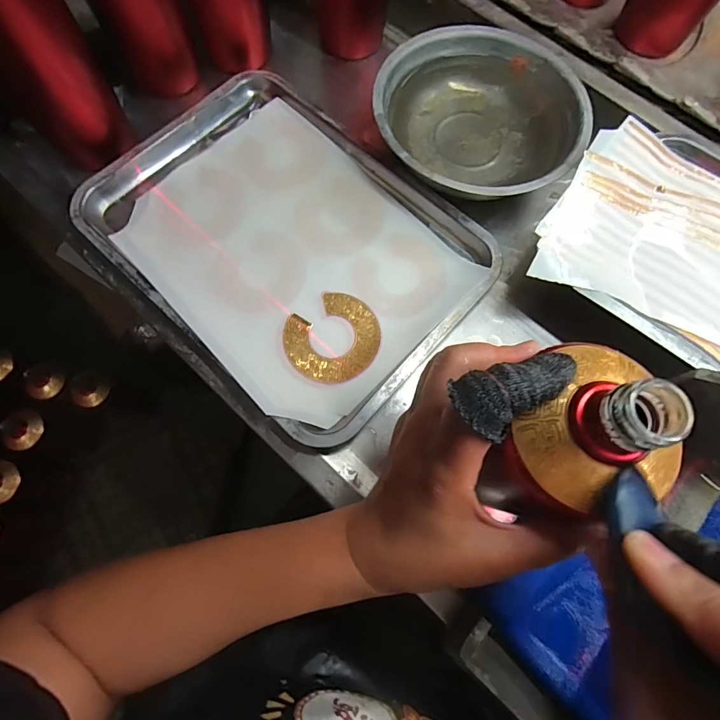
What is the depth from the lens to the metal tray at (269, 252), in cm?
38.7
